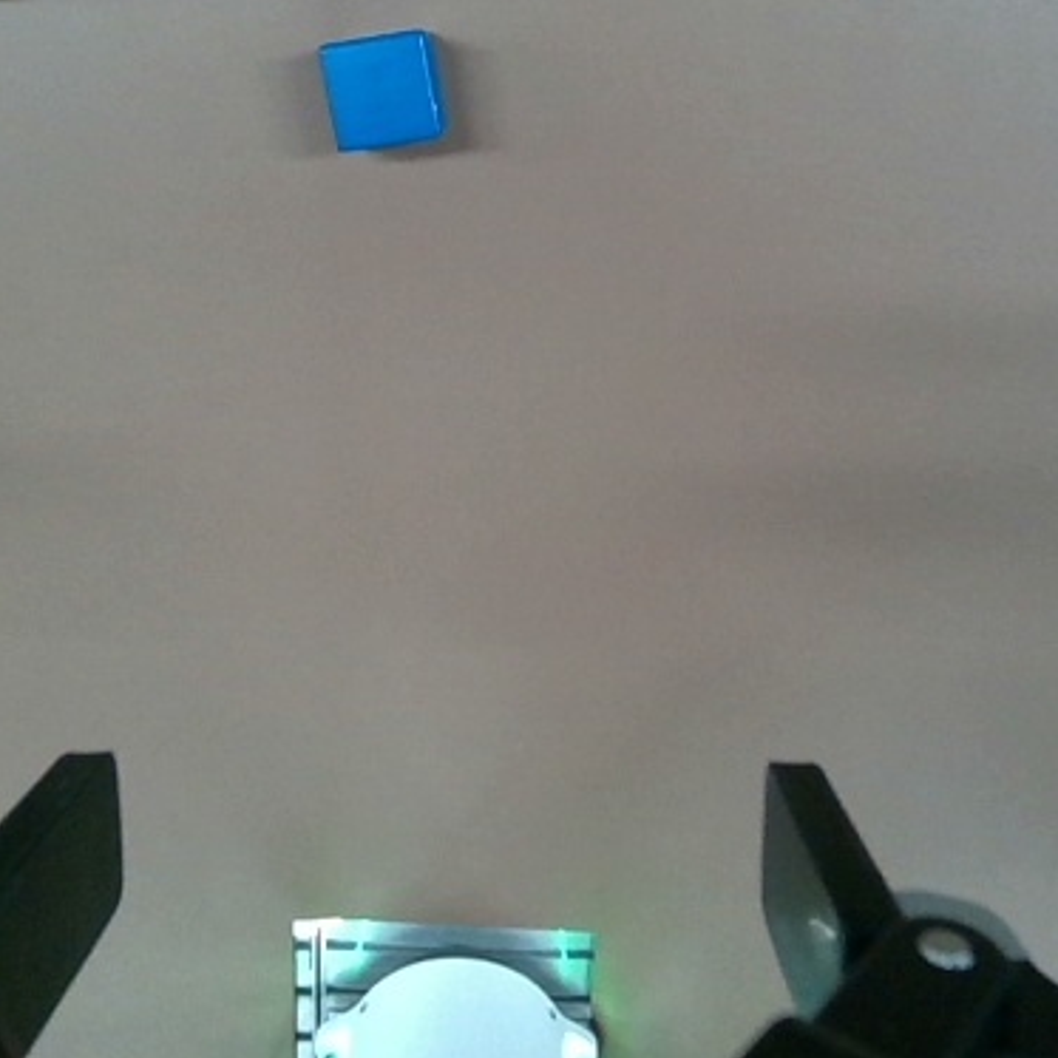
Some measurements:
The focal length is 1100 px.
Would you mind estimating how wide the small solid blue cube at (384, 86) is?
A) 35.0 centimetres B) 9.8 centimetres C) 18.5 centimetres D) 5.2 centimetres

D) 5.2 centimetres

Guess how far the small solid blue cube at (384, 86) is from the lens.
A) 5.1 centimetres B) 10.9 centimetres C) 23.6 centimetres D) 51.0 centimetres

D) 51.0 centimetres

